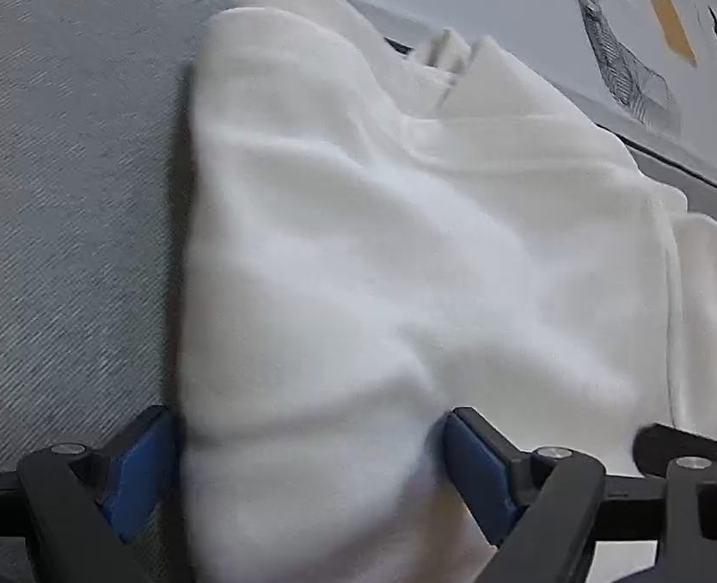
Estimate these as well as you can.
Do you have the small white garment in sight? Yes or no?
Yes
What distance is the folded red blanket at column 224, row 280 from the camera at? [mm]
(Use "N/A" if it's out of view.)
N/A
